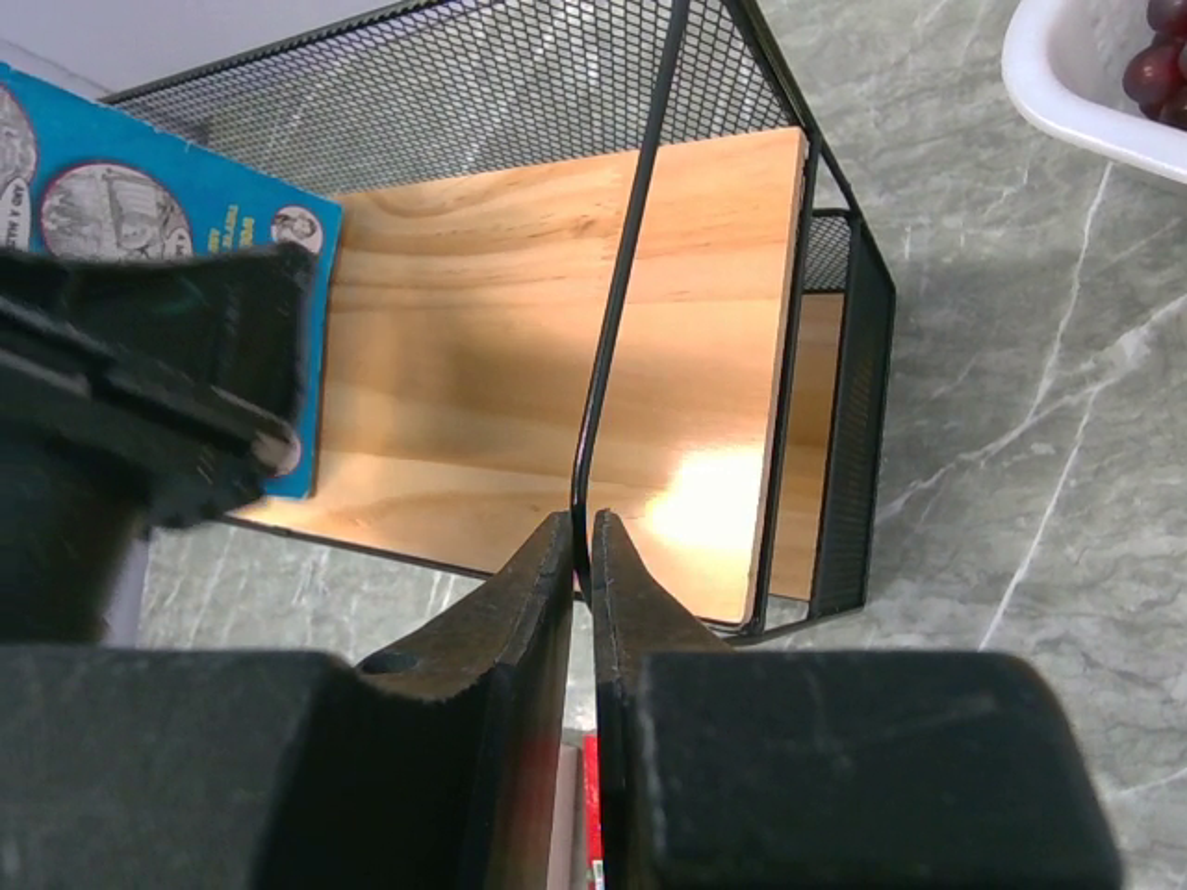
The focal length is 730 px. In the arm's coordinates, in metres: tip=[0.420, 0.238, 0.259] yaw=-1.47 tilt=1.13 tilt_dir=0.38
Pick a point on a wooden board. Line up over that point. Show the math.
Wooden board: pixel (472, 279)
Spot straight below the gripper: (726, 544)
Error right in the image ~ -0.098 m
Error up in the image ~ 0.102 m
Image right, in the arm's axes = (cos(yaw), sin(yaw)) = (cos(-1.47), sin(-1.47)) = (0.101, -0.995)
Image up, in the arm's axes = (-sin(yaw), cos(yaw)) = (0.995, 0.101)
Move = error right * image right + error up * image up = -0.098 * (0.101, -0.995) + 0.102 * (0.995, 0.101) = (0.092, 0.108) m
Goal = tip + move = (0.420, 0.238) + (0.092, 0.108) = (0.512, 0.346) m
Distance to move = sqrt(0.092**2 + 0.108**2) = 0.142 m
Already lined up (within 0.02 m)? 0.142 >= 0.02, so no
